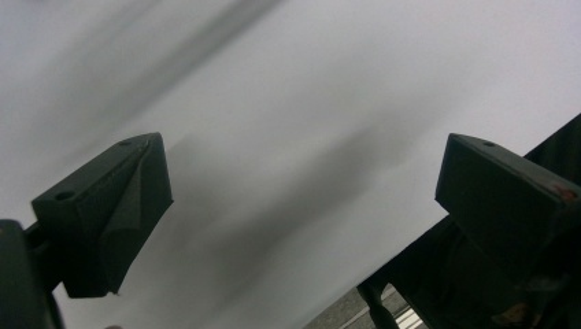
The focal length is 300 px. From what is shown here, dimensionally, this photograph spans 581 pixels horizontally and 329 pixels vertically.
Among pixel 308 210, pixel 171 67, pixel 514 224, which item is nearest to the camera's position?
pixel 514 224

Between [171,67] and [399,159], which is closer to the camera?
[171,67]

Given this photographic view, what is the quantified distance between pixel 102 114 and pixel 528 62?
15.7 centimetres

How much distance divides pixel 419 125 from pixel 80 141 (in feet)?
0.396

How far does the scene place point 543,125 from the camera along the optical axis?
0.408ft

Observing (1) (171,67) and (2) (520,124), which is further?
(2) (520,124)

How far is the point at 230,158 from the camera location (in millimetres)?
106

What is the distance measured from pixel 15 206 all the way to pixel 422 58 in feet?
0.488

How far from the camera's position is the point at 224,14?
0.305ft

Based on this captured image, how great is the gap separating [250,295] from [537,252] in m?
0.098

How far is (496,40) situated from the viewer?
11.1cm

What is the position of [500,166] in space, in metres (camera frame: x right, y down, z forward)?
(0.052, 0.000, 0.073)

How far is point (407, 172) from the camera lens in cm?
11.9

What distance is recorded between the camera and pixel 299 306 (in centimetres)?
12.8

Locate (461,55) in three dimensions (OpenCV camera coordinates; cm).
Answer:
(6.3, -4.1, 11.0)

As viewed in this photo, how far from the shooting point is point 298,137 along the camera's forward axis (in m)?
0.108

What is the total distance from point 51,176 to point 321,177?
0.304 feet

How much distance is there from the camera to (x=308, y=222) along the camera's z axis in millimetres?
118

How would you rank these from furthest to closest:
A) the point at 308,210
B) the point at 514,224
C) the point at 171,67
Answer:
the point at 308,210, the point at 171,67, the point at 514,224

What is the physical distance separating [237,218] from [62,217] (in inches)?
2.48

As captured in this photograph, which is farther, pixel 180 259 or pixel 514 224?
pixel 180 259

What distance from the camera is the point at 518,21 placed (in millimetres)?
110

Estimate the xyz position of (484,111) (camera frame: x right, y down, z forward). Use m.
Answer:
(0.077, -0.022, 0.118)
